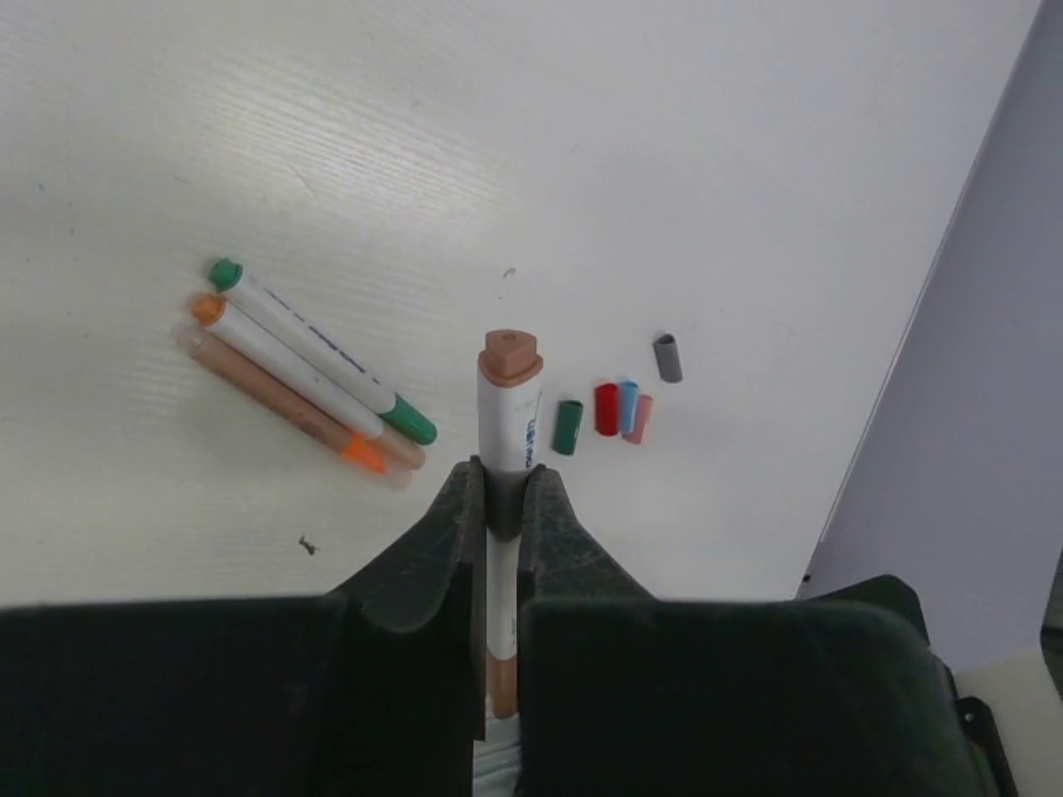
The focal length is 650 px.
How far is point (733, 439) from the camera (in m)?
0.49
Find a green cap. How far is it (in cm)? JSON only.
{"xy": [570, 410], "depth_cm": 36.4}
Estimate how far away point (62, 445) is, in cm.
22.5
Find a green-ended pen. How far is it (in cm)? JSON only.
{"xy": [271, 311], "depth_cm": 24.3}
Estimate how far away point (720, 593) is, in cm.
55.9
